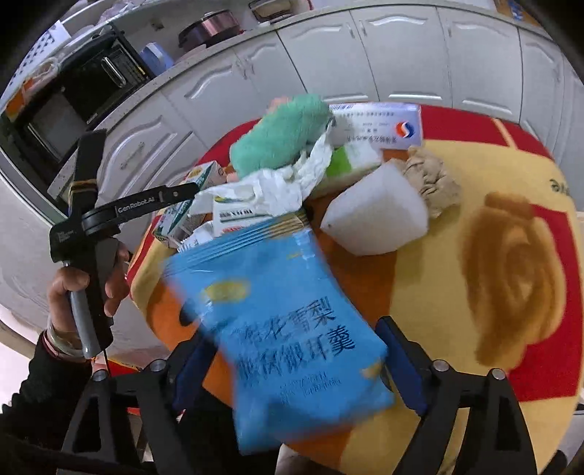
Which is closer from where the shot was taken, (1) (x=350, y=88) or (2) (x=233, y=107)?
(2) (x=233, y=107)

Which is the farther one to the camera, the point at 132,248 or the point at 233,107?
the point at 233,107

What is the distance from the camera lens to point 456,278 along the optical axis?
117mm

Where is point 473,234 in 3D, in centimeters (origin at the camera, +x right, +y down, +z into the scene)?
(12.9, -1.8, 12.3)

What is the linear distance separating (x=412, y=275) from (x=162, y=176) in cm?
74.6

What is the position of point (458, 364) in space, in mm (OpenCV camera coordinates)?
(95, 59, 93)

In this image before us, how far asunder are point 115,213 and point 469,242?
271 millimetres

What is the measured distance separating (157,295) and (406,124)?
31.8cm

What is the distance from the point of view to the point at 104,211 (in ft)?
0.433

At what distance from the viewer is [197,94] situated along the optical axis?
610mm

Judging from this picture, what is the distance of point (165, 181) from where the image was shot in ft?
2.044

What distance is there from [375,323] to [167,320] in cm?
19.4

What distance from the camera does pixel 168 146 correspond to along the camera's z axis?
23.39 inches

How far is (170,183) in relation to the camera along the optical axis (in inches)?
25.17

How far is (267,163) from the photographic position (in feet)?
0.594

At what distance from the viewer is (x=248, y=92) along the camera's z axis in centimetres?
80.5

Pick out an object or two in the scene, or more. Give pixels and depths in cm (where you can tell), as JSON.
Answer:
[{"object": "white foam block", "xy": [380, 216], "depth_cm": 11.6}, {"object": "medicine box", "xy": [380, 126], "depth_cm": 17.8}, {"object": "blurred blue snack bag", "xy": [285, 322]}, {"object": "green plush cloth", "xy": [281, 135], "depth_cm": 16.1}, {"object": "carton", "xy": [172, 219], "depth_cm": 23.3}]

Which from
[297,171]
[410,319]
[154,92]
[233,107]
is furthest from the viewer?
[233,107]
